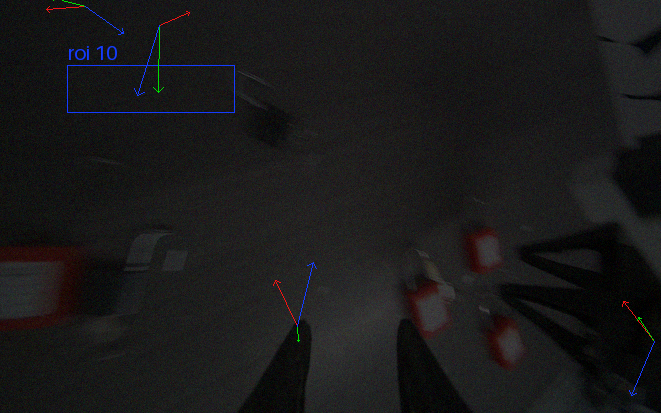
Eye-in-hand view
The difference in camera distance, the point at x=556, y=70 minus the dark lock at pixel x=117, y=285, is 21.5 centimetres.
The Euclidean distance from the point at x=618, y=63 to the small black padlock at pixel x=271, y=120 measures 77.5 centimetres.
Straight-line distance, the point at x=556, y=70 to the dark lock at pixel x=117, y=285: 65.9 centimetres.
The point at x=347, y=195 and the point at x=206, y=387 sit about 19.4 centimetres from each other.
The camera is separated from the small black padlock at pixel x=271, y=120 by 22.9 centimetres.
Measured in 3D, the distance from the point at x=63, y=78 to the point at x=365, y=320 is 31.1 centimetres.
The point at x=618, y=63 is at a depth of 49.2 centimetres.
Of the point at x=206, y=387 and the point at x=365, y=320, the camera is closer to the point at x=206, y=387.
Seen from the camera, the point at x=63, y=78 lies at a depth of 19.5 centimetres.
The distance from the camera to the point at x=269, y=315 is 23.7 centimetres.
